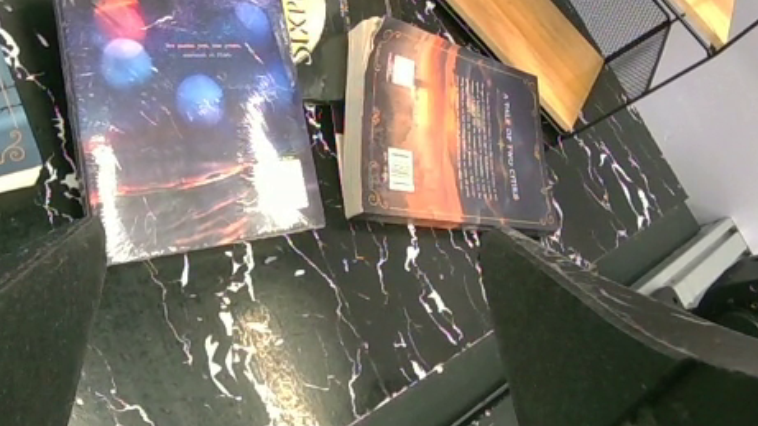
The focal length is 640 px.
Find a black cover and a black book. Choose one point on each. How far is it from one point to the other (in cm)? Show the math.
Black cover: at (188, 109), depth ≈ 38.2 cm
Black book: at (443, 142), depth ≈ 50.1 cm
Offset in the image plane ≈ 17.8 cm
Depth offset = 50.1 - 38.2 = 11.9 cm
Straight-line distance = √(offset in the image plane² + depth offset²) = √(17.8² + 11.9²) = 21.4 cm
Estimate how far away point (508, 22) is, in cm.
66.0
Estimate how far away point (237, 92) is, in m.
0.403
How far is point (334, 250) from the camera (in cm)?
44.2
